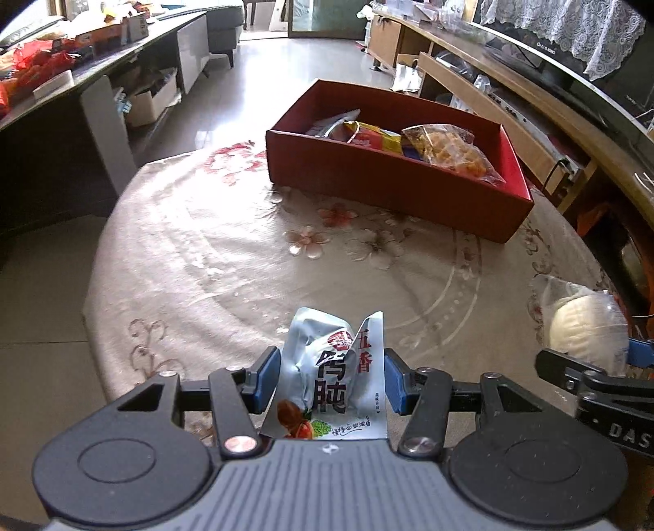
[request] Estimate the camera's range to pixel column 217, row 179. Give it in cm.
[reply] 32 cm
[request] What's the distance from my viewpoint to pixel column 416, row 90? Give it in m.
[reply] 0.88 m
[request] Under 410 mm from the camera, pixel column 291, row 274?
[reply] yes
